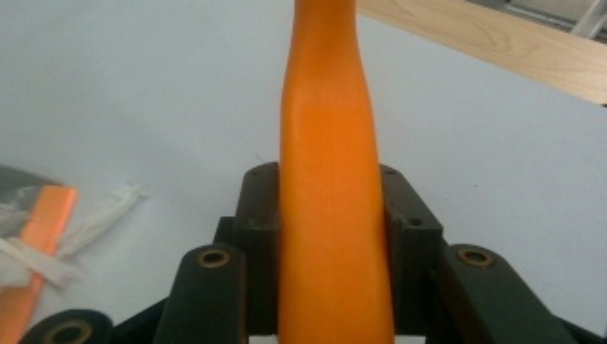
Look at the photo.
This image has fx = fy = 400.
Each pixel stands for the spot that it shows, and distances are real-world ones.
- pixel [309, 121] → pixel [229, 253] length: 1.5 inches
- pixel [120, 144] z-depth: 8.9 inches
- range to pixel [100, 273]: 7.1 inches
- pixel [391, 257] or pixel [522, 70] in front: Pixel [391, 257]
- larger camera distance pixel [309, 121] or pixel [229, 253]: Pixel [309, 121]
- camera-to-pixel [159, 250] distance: 7.4 inches
